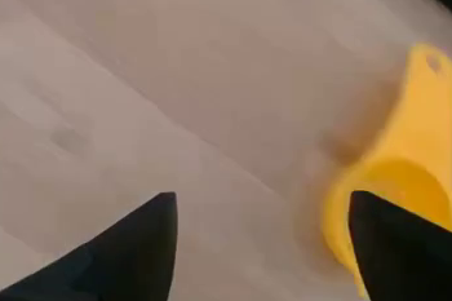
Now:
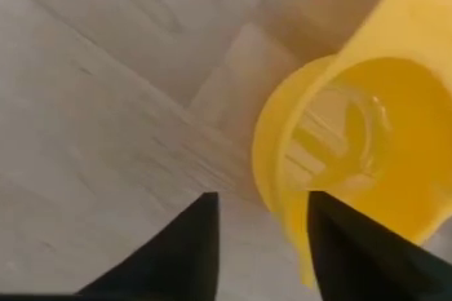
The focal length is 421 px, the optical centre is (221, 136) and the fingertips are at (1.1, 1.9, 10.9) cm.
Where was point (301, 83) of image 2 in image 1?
[344, 176]
